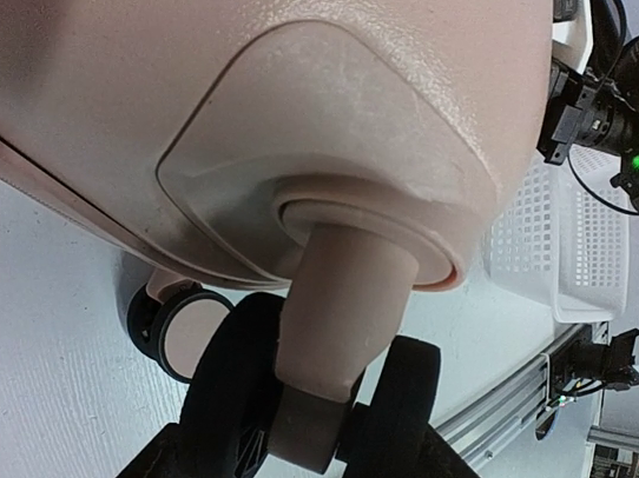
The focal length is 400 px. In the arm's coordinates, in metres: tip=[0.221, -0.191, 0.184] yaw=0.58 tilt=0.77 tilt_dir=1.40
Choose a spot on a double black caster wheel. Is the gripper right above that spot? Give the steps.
Double black caster wheel: pixel (172, 332)
Going straight down, the gripper lands at: (298, 446)
Error right in the image ≈ 0.002 m
Error up in the image ≈ 0.013 m
Image right, in the arm's axes = (cos(yaw), sin(yaw)) = (cos(0.58), sin(0.58)) = (0.836, 0.548)
Image up, in the arm's axes = (-sin(yaw), cos(yaw)) = (-0.548, 0.836)
Move = error right × image right + error up × image up = 0.002 × (0.836, 0.548) + 0.013 × (-0.548, 0.836) = (-0.005, 0.012) m
Target = tip + move = (0.221, -0.191) + (-0.005, 0.012) = (0.216, -0.179) m
Length of the move = √((-0.005)² + 0.012²) = 0.013 m
Lined up (within 0.02 m)? 0.013 < 0.02, so yes
